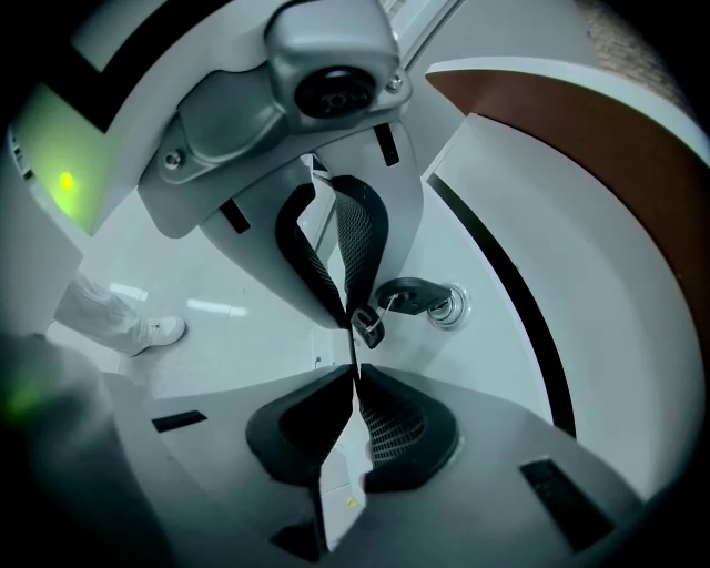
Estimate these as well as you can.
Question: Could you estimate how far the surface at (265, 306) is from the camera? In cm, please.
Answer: 59.8 cm

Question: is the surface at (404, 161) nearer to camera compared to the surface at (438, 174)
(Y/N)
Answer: Y

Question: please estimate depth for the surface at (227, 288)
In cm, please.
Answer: 57.9 cm

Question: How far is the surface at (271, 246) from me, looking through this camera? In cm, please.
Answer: 7.4 cm

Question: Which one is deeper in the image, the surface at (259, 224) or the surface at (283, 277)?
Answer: The surface at (283, 277)

